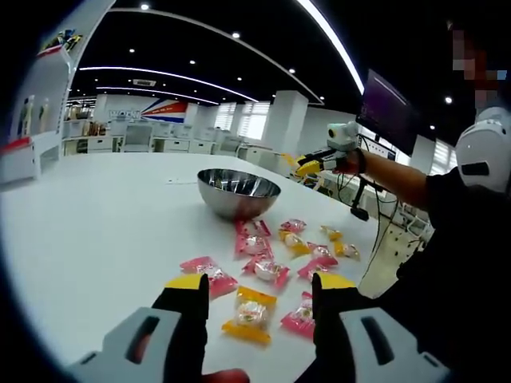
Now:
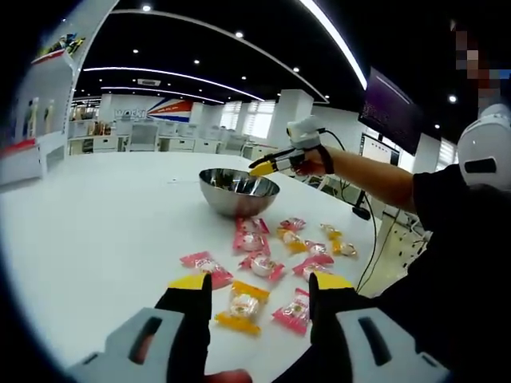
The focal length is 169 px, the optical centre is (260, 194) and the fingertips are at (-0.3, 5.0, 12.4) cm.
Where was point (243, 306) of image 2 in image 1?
[251, 313]
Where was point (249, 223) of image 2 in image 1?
[250, 225]
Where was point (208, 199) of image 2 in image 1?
[207, 200]
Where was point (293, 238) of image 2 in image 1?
[295, 240]
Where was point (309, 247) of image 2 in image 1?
[312, 249]
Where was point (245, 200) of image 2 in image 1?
[246, 201]
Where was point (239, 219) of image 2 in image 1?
[240, 221]
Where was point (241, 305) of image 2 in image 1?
[249, 312]
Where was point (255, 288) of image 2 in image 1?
[261, 294]
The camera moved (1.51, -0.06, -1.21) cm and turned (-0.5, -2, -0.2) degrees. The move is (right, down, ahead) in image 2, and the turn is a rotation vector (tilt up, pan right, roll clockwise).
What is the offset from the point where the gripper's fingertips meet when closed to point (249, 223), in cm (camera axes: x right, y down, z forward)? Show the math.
Match in image 1: (250, 225)
Lens distortion: small
With the camera's turn undone = (250, 225) rotated by (0.5, 2, 0.2) degrees = (256, 223)
Parallax in x = 256 - 249 = 7 px, too small to triangulate
Depth ≈ 36.2 cm
Right of the camera = (x - centre x) · depth / focal length = (249 - 260) · 36.2 / 169 = -2.4 cm
Down from the camera = (y - centre y) · depth / focal length = (223 - 194) · 36.2 / 169 = 6.2 cm
Offset = (right, down, depth) - fingertips = (-2.4, 6.2, 36.2) - (-0.3, 5.0, 12.4) = (-2.1, 1.2, 23.8) cm
Would the fingertips close on that exact spot? no
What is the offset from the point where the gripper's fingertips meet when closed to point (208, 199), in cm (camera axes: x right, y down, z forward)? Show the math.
Match in image 1: (207, 200)
Lens distortion: small
With the camera's turn undone = (207, 200) rotated by (0.5, 2, 0.2) degrees = (213, 198)
Parallax in x = 213 - 208 = 5 px, too small to triangulate
Depth ≈ 35.5 cm
Right of the camera ≈ -11.4 cm
Down from the camera ≈ 1.0 cm
Offset = (right, down, depth) - fingertips = (-11.4, 1.0, 35.5) - (-0.3, 5.0, 12.4) = (-11.1, -4.0, 23.1) cm
Would the fingertips close on that exact spot? no
